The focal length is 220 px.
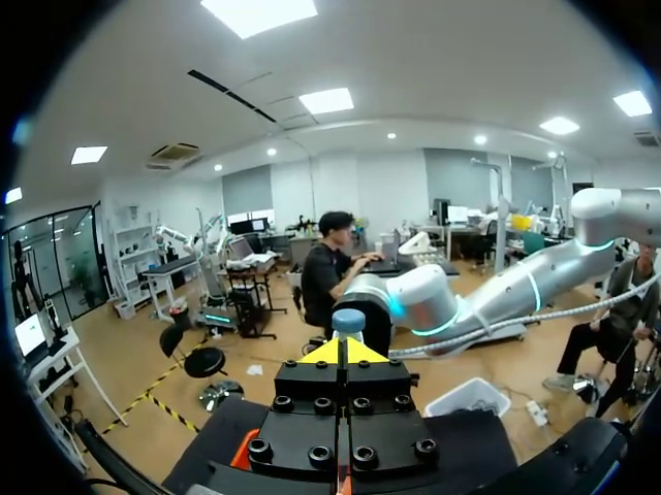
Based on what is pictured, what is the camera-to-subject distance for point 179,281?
382.7 cm

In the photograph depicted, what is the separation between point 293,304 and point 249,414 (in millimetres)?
2525

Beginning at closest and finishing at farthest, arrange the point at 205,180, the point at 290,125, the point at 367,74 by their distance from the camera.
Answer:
the point at 367,74, the point at 290,125, the point at 205,180

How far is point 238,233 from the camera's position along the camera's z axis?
17.205 feet

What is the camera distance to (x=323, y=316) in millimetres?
1550

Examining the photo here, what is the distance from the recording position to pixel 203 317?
2.244m

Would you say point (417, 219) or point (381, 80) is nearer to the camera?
point (381, 80)

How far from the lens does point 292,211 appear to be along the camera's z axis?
5142 millimetres

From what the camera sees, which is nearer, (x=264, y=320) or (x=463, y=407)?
(x=463, y=407)

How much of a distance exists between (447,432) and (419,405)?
1043 millimetres

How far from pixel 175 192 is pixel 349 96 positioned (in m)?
4.254

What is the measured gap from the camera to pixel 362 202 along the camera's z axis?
4.848 meters

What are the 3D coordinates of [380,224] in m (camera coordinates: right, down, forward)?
(0.894, -0.772, 4.893)

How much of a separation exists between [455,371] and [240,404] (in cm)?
154.8

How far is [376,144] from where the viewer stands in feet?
13.719

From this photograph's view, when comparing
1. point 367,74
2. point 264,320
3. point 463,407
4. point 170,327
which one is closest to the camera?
point 463,407

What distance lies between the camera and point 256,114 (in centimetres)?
232.4

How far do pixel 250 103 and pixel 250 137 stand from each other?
1229mm

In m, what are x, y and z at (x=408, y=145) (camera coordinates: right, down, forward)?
(1.491, -2.498, 4.253)

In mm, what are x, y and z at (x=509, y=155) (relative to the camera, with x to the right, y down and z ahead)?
(4295, -2635, 3894)

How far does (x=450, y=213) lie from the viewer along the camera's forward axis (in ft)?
14.540

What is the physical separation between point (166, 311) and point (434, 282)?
3.722m

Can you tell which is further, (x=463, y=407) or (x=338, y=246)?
(x=338, y=246)
